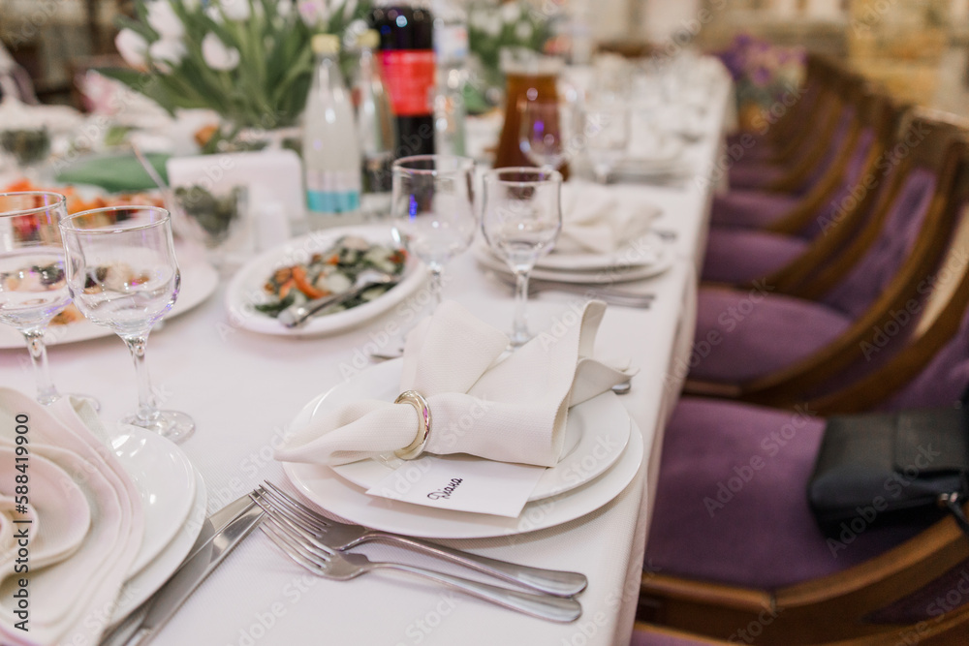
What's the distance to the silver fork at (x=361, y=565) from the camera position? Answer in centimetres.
Around 60.5 cm.
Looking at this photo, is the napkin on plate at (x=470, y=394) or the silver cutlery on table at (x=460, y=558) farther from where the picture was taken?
The napkin on plate.
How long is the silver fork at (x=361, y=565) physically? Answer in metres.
Around 0.193 m.
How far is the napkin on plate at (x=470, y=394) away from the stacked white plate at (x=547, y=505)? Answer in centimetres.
Around 12.0 cm.
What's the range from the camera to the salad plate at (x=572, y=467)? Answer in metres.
Around 0.655 m.
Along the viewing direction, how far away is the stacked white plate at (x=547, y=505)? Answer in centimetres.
Around 63.5 cm.
